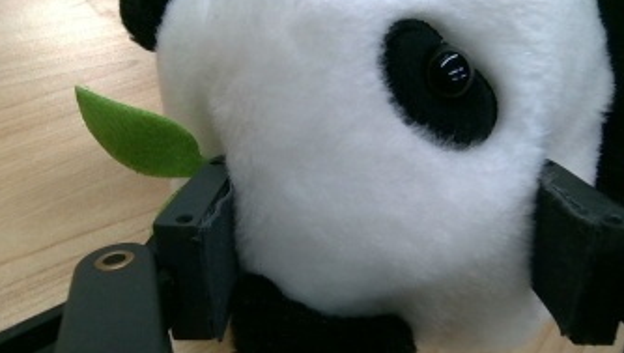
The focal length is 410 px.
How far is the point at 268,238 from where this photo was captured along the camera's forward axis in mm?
84

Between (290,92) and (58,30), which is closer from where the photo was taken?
(290,92)

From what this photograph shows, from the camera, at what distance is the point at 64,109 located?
0.531 feet

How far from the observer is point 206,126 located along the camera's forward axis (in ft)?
0.311

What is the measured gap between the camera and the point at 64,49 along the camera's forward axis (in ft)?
0.592

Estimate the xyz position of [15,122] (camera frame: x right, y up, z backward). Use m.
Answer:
(-0.108, 0.020, -0.154)

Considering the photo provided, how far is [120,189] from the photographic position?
14.7cm

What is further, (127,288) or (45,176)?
(45,176)

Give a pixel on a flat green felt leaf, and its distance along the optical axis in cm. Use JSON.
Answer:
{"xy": [137, 135], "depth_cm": 9.7}

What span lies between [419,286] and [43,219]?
0.398 ft

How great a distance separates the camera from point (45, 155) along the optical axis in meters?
0.148

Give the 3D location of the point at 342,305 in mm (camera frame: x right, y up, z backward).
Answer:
(6, -26, -82)

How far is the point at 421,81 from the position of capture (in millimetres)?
76

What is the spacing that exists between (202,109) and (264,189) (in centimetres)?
2.6

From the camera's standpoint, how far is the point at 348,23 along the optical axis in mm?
79

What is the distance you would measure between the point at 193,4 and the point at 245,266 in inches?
2.34

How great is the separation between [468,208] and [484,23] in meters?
0.035
